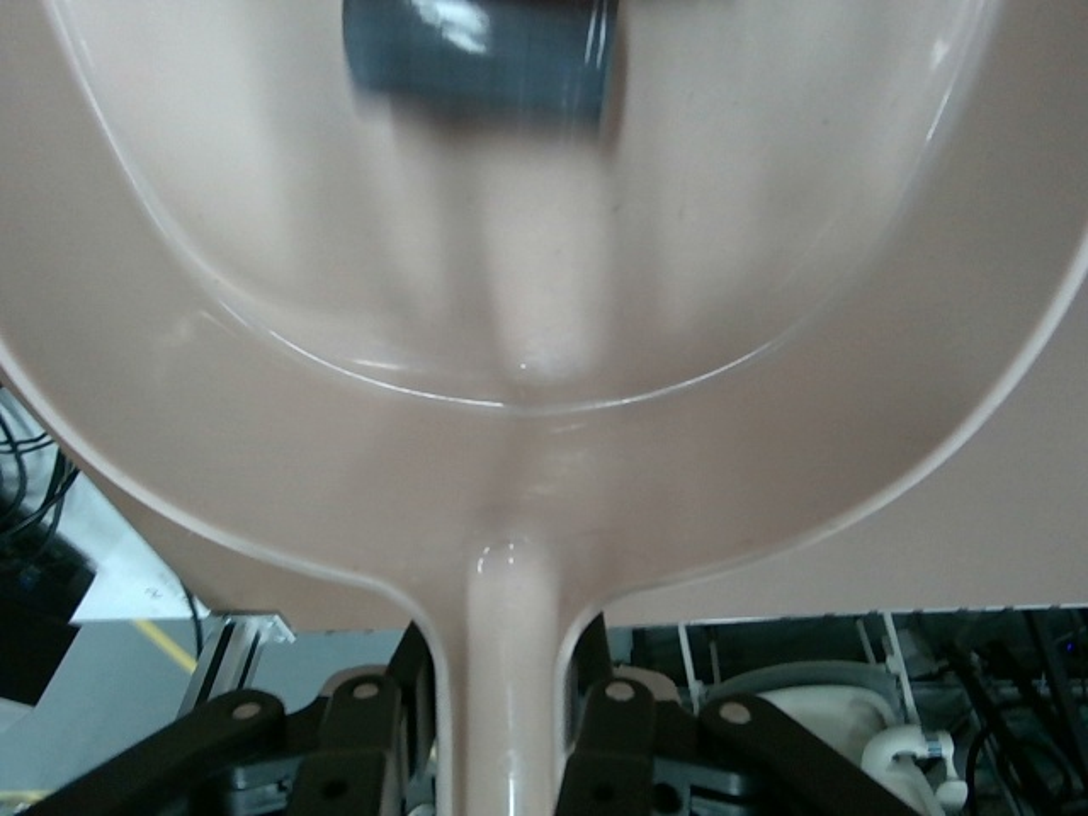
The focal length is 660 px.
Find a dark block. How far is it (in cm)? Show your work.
Location: (478, 62)
Opposite edges: (347, 66), (609, 66)
Span in the image = 609 − 347 = 262 px
Real span ≈ 6.2 cm
Distance = focal length × real span ÷ span in the image = 660 × 6.2 ÷ 262 = 15.6 cm
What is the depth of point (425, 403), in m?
0.187
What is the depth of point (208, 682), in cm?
64.4
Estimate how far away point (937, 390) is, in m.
0.138
